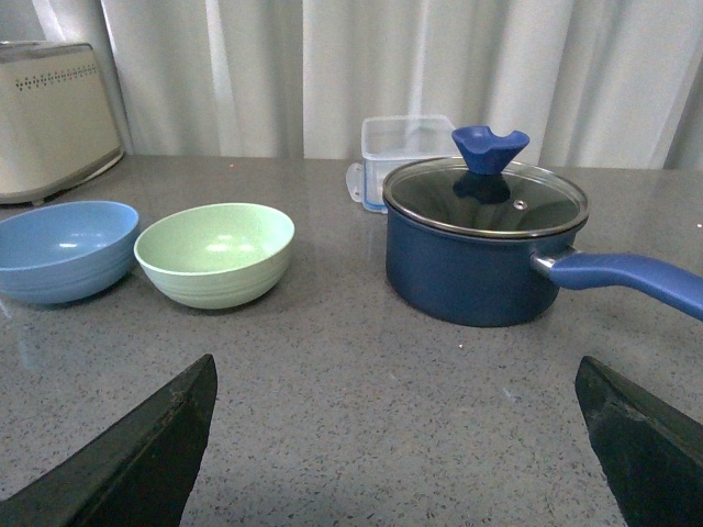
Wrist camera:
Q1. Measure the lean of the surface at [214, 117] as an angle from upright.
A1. 4°

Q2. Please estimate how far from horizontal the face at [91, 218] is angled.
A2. 69°

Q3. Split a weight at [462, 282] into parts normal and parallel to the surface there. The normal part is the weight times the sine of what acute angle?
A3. 4°

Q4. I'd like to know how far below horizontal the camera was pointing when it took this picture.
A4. 30°

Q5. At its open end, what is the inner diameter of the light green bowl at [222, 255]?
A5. 12.3 cm

